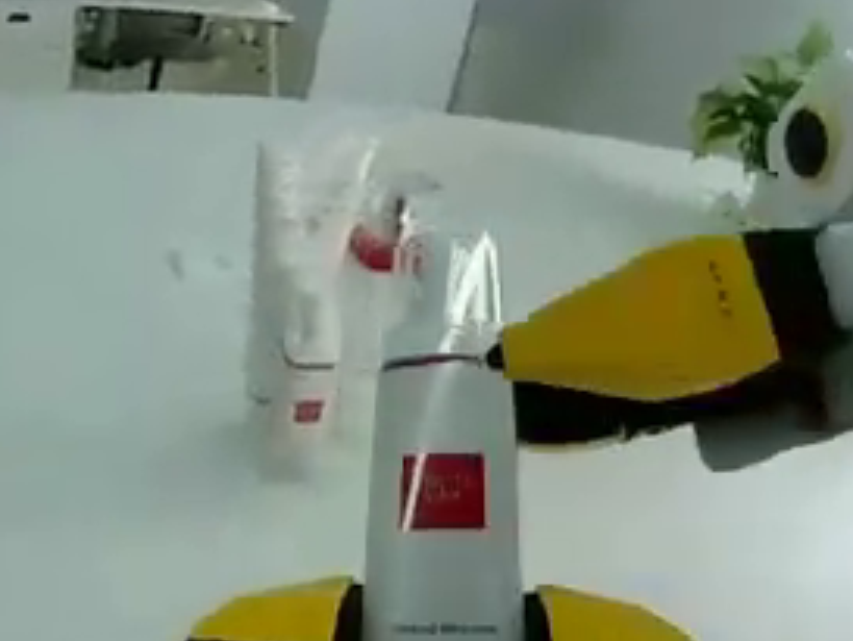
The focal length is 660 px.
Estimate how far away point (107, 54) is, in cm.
275.9
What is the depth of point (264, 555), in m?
0.31
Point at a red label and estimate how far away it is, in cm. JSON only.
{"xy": [438, 479], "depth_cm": 11.0}
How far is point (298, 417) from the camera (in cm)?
33.9
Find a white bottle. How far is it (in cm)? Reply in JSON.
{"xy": [445, 589], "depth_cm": 9.6}
